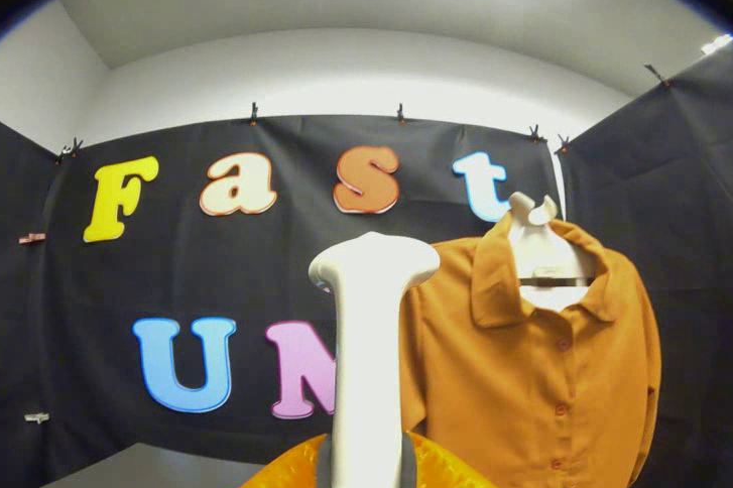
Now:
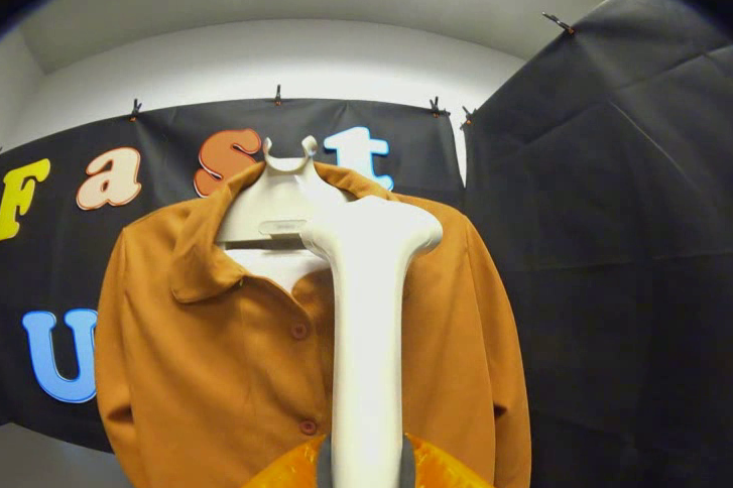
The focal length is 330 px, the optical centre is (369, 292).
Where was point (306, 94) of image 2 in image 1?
[424, 115]
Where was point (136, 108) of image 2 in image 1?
[254, 112]
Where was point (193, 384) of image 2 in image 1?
[491, 391]
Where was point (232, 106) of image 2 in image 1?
[357, 120]
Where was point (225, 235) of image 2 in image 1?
[515, 275]
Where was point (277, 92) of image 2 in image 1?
[399, 110]
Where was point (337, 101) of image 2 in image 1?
[454, 124]
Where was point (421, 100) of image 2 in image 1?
[523, 127]
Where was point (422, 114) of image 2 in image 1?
[526, 140]
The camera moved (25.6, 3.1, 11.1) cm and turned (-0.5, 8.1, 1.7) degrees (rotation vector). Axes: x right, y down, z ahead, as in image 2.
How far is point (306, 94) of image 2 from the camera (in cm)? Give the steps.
Same point in image 1: (424, 115)
Lens distortion: too large to triangulate
Depth by eye ≈ 94.2 cm
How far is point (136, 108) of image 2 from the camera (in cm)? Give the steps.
Same point in image 1: (254, 112)
Lens distortion: too large to triangulate
Depth by eye ≈ 73.8 cm
